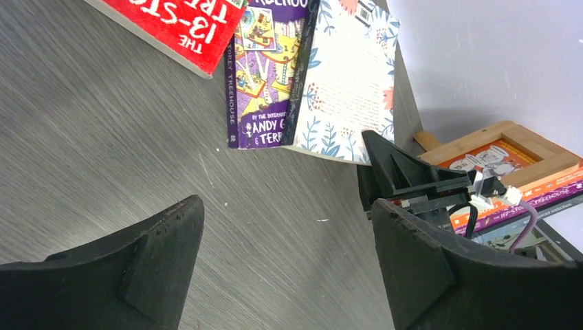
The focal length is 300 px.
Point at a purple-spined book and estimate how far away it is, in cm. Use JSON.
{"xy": [264, 46], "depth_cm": 29.0}
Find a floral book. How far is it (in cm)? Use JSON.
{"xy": [341, 99], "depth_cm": 32.5}
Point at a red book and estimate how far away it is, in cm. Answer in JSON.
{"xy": [187, 27], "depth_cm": 22.9}
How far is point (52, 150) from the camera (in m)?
0.201
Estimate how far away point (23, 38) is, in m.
0.187
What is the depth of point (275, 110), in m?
0.305
